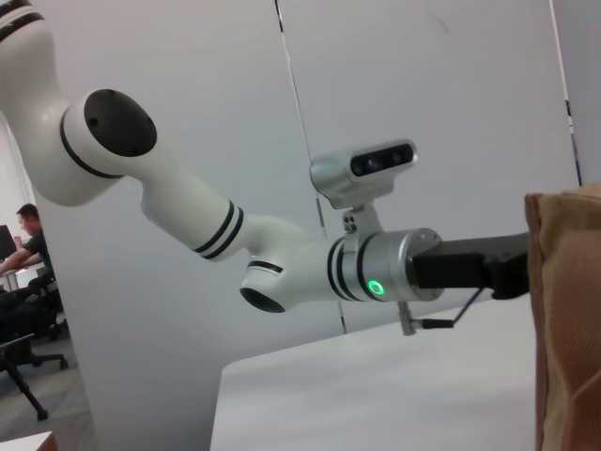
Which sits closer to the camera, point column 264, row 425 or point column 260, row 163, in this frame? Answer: point column 264, row 425
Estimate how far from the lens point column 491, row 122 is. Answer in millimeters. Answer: 880
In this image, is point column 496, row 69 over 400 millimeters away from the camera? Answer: Yes.
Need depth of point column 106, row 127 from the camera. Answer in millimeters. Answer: 465
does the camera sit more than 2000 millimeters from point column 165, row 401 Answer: No.
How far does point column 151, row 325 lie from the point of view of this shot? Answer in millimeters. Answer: 851
